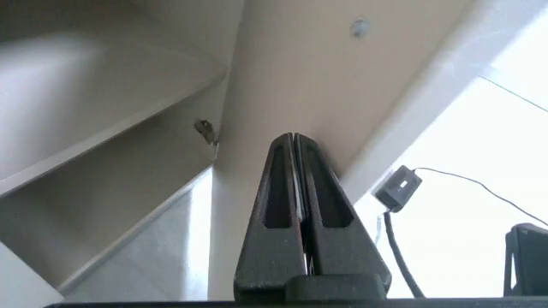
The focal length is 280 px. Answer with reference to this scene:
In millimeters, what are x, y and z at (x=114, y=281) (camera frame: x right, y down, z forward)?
(-341, 266, 591)

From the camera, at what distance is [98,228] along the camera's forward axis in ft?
1.719

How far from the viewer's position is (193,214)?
0.738 meters

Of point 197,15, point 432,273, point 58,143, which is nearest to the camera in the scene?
point 58,143

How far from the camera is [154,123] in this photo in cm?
69.2

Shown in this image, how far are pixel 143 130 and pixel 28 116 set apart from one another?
36.3 centimetres

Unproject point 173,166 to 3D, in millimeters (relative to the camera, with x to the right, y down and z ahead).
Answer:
(-232, 19, 647)

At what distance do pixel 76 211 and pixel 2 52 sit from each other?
291 millimetres

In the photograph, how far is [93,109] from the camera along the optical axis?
0.351m

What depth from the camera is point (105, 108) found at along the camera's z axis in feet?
1.177

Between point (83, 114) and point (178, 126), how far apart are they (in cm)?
32.8

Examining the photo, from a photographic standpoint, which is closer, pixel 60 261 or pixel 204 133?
pixel 60 261

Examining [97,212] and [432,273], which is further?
[432,273]

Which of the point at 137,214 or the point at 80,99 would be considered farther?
the point at 137,214

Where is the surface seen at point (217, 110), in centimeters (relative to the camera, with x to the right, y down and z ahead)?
(-11.4, -9.7, 56.8)

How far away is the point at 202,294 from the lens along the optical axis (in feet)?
2.100

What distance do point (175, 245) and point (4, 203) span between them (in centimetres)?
33.4

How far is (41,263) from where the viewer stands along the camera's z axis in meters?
0.457

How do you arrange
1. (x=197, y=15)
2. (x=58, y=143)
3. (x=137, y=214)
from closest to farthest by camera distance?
1. (x=58, y=143)
2. (x=197, y=15)
3. (x=137, y=214)

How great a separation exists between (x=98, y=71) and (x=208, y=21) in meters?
0.185

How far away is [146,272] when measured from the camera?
24.51 inches

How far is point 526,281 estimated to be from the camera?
338 mm

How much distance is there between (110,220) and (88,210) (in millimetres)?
43
